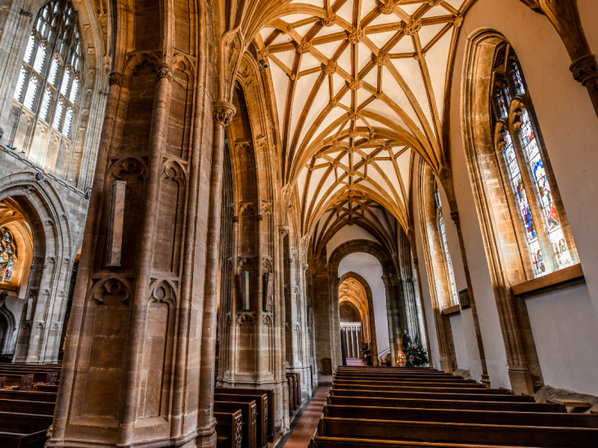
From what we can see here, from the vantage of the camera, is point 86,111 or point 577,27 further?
point 86,111

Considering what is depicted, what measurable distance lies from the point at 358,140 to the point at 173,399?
13210 millimetres

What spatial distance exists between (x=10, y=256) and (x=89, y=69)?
1215 cm

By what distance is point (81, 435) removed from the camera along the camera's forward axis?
9.89 feet

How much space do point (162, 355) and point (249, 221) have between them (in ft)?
20.9

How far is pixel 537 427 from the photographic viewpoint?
11.5 ft

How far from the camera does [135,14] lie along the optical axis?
4.76 meters

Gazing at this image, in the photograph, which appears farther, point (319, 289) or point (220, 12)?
point (319, 289)

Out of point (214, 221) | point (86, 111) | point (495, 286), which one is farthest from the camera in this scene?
point (86, 111)

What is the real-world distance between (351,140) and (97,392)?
13064 mm

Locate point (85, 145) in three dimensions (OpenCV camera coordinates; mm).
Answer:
(-8141, -2965, 13146)

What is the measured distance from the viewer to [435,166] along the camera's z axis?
1184cm

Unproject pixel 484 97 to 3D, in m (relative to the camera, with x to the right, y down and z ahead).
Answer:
(4.18, -2.93, 9.52)

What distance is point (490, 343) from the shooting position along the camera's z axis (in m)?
9.52

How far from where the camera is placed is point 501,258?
29.0 feet

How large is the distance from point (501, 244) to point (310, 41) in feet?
22.5

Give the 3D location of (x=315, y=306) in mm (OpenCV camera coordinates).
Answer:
(785, 5102, 23459)

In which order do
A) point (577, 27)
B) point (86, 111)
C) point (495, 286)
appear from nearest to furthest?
point (577, 27) → point (495, 286) → point (86, 111)

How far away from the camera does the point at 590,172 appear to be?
5597 mm

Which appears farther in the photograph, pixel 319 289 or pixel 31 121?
pixel 319 289

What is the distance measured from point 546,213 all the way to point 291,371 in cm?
814

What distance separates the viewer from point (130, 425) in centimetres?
301

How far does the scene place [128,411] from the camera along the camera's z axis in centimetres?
305
